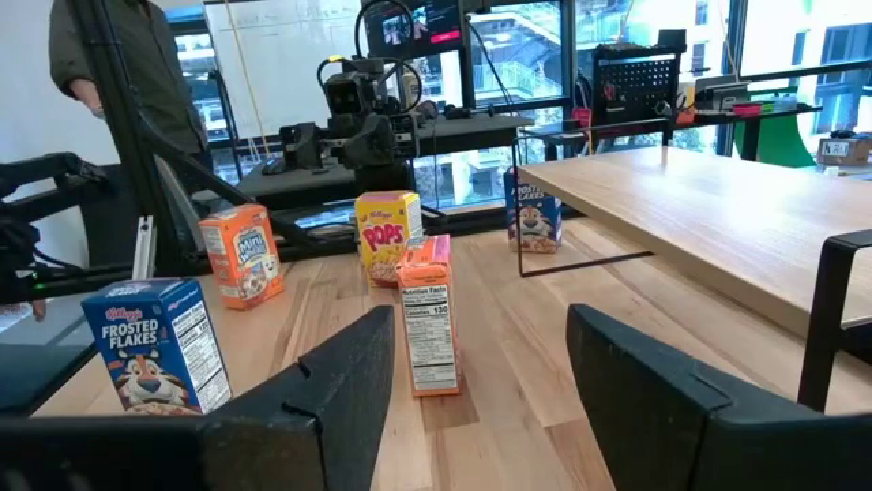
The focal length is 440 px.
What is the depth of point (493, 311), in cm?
51.0
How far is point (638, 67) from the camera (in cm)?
223.9
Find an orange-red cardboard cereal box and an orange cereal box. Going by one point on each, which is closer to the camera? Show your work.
Orange-red cardboard cereal box: at (425, 261), depth ≈ 34.6 cm
Orange cereal box: at (237, 231), depth ≈ 55.9 cm
Comparison: 34.6 < 55.9
Closer to the camera: orange-red cardboard cereal box
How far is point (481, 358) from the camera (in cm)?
42.5
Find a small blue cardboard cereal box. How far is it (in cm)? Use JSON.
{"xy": [146, 314], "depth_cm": 33.4}
